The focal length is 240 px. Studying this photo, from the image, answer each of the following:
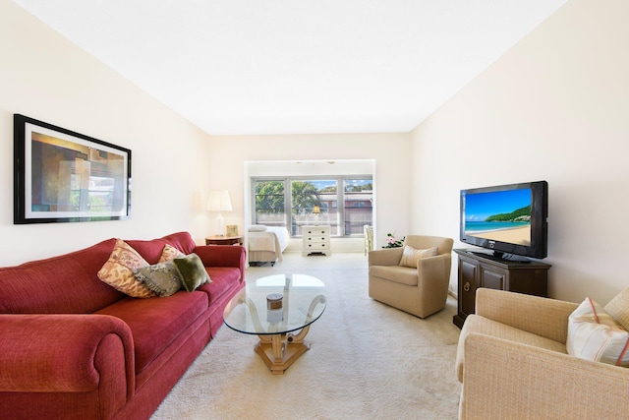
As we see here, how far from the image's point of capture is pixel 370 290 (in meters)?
3.06

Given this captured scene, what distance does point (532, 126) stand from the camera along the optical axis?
194cm

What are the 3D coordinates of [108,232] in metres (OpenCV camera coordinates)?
(-1.99, 0.22, 2.35)

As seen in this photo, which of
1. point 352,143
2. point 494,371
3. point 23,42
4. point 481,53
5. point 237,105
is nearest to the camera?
point 494,371

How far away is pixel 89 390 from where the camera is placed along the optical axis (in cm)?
101

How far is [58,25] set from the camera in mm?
1797

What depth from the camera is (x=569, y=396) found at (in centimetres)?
86

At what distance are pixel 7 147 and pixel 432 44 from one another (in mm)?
3196

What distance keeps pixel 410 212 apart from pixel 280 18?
3652 millimetres

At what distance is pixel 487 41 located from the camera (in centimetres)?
202

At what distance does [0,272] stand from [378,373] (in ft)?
7.71

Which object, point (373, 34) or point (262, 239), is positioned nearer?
point (373, 34)

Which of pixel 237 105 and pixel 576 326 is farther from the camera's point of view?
pixel 237 105

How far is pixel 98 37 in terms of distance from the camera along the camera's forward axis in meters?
1.93

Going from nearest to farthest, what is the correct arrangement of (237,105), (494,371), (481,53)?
(494,371)
(481,53)
(237,105)

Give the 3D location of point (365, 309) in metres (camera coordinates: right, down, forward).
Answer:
(0.58, 1.14, 2.79)

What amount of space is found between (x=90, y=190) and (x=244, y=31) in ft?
6.25

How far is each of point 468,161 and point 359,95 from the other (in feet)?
4.86

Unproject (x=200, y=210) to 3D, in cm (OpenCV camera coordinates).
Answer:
(-196, 0, 421)

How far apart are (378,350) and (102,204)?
9.20 feet

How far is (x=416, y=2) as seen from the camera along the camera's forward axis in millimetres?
1621

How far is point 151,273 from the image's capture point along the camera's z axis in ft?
6.35

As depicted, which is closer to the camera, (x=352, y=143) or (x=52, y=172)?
(x=52, y=172)
